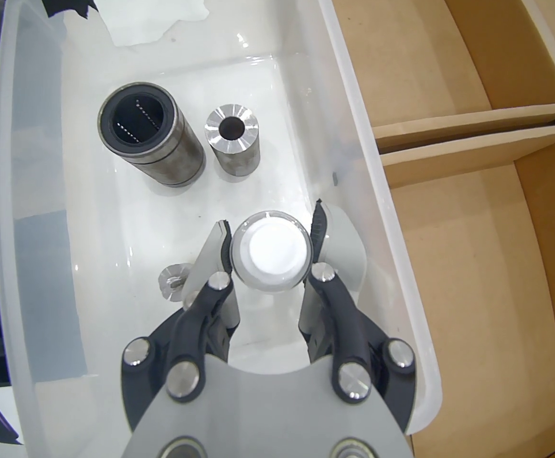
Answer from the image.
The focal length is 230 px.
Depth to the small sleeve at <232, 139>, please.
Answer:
6.7 inches
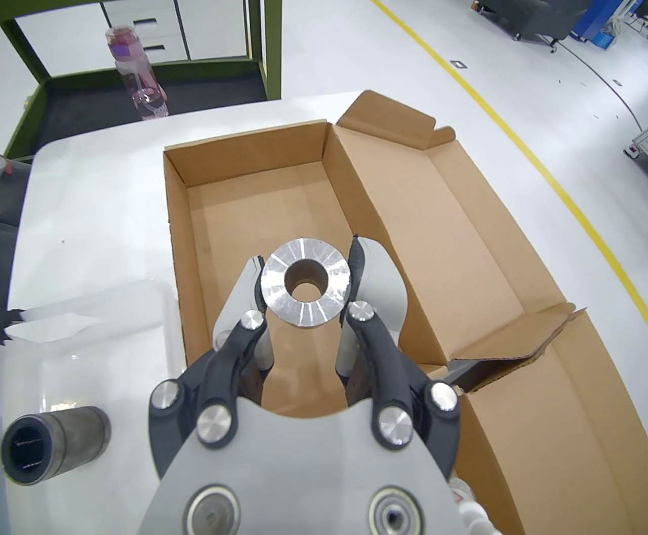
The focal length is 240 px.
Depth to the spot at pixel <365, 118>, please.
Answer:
12.8 inches
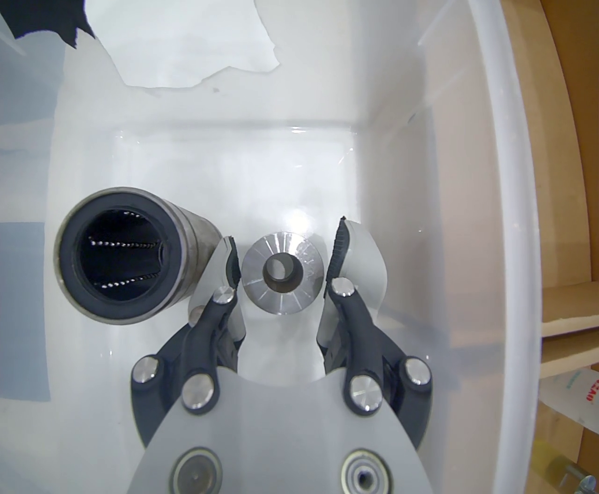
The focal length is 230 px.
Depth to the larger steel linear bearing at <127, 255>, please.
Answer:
4.0 inches
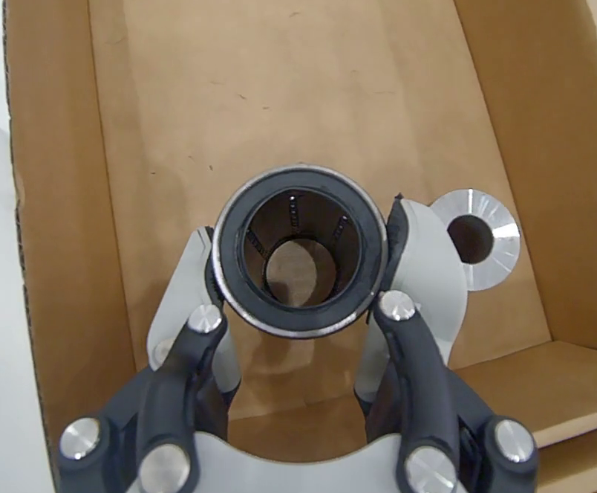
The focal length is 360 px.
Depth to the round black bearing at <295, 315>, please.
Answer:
4.0 inches
